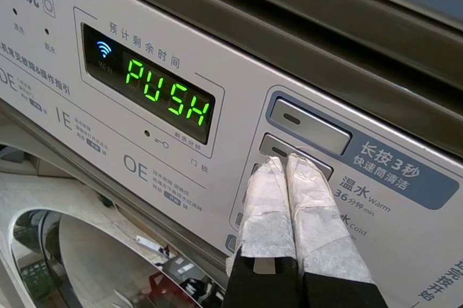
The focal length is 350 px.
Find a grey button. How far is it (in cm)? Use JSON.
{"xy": [294, 119], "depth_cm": 11.8}
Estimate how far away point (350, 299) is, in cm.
7.4
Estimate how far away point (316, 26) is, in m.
0.10
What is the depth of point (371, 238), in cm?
13.1
